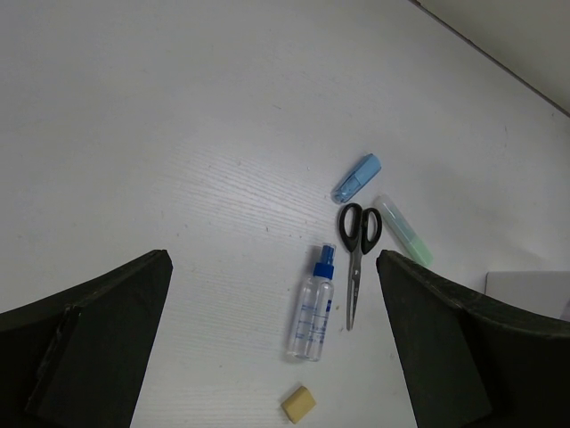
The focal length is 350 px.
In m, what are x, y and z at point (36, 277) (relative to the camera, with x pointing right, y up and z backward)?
(-0.212, -0.049, -0.291)

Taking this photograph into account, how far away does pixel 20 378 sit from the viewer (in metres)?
0.07

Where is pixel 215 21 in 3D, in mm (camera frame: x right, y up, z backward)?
(-81, 223, -391)

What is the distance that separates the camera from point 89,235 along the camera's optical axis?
312mm

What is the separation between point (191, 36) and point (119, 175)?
0.570 feet

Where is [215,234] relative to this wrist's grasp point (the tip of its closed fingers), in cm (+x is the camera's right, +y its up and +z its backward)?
(-6.9, 0.0, -21.5)

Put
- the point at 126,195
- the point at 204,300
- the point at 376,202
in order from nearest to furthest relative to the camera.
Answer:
the point at 126,195 → the point at 204,300 → the point at 376,202

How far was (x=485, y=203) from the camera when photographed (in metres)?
0.57

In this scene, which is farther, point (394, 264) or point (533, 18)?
point (533, 18)

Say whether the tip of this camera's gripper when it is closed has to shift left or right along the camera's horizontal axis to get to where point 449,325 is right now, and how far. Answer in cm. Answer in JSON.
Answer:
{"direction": "right", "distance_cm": 4.6}

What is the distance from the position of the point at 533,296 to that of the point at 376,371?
251mm

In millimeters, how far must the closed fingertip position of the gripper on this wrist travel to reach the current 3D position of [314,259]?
270

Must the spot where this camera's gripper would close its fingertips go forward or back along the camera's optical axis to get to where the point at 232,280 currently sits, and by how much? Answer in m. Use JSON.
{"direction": "forward", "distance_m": 0.218}

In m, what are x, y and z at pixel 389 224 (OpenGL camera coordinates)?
(0.139, -0.007, -0.473)

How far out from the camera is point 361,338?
433 millimetres

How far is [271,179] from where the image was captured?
40.1 cm

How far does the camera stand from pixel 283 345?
0.39 m

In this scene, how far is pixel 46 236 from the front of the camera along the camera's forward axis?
0.30 meters

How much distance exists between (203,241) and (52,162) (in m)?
0.15

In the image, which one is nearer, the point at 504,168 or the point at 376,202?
the point at 376,202

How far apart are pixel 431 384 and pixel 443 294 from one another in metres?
0.03

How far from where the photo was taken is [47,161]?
30.4 cm

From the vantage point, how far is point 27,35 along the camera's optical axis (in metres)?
0.31

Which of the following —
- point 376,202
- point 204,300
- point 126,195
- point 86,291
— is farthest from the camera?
point 376,202

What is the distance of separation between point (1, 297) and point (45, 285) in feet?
0.10

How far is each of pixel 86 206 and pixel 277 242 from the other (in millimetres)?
193

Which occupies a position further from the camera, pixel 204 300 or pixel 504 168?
pixel 504 168
